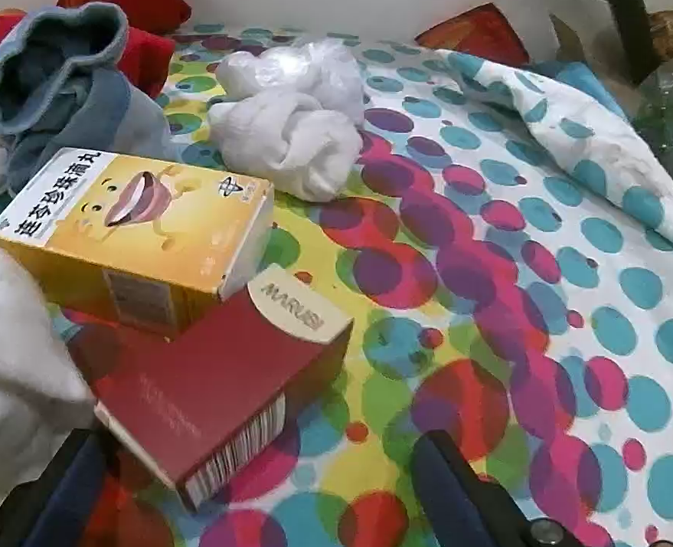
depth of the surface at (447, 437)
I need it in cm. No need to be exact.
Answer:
11 centimeters
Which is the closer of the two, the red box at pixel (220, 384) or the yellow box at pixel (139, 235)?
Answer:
The red box
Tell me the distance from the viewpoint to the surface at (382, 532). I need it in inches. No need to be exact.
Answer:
4 inches
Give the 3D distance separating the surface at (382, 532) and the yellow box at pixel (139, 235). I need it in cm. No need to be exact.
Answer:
11 centimeters
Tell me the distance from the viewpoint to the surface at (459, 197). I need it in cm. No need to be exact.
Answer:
22 centimeters
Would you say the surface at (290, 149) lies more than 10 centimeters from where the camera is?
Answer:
Yes
